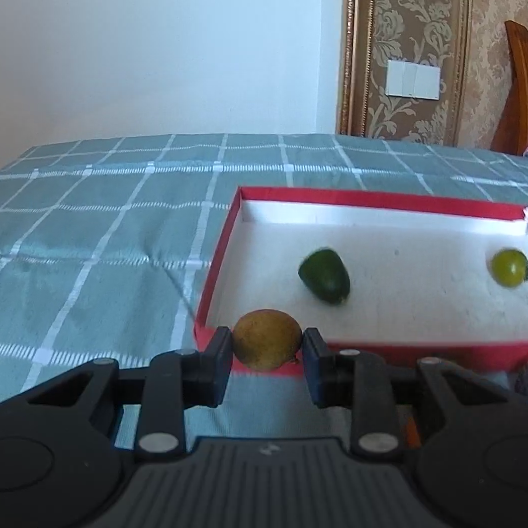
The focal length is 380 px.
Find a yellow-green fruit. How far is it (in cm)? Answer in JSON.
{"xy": [266, 338], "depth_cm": 14.0}
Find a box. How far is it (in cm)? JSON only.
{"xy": [425, 294], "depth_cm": 26.2}
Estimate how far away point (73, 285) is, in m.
0.259
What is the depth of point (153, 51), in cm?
70.5
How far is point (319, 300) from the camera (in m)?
0.256
